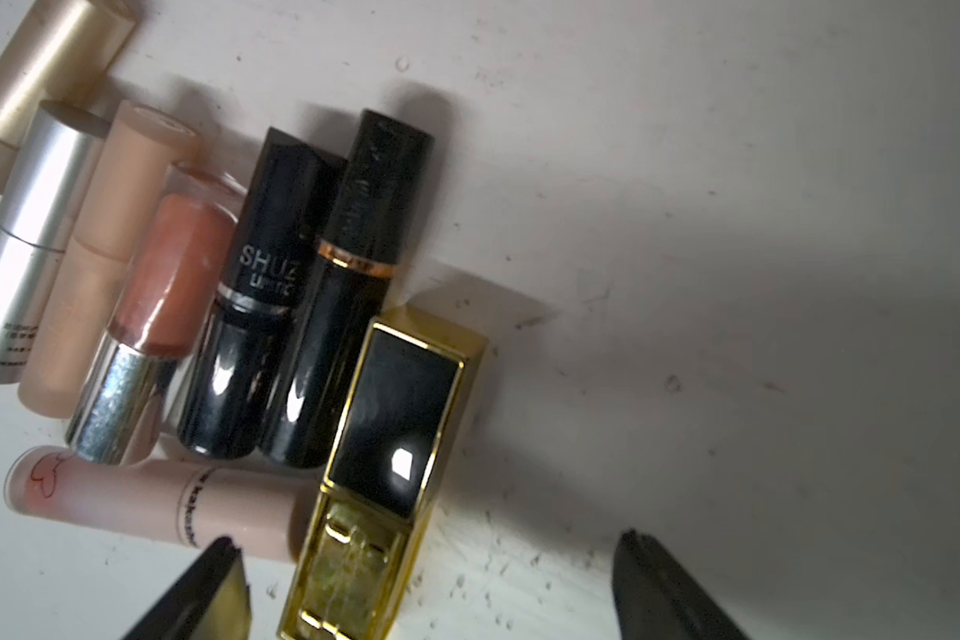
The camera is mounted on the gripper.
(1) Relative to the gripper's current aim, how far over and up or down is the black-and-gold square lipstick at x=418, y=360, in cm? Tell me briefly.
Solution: Adjust 0.3 cm left and 2.2 cm up.
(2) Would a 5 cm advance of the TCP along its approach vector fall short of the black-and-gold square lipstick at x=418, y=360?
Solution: no
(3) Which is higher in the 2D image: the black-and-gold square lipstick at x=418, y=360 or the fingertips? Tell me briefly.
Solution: In the 2D image, the black-and-gold square lipstick at x=418, y=360 appears higher than the fingertips.
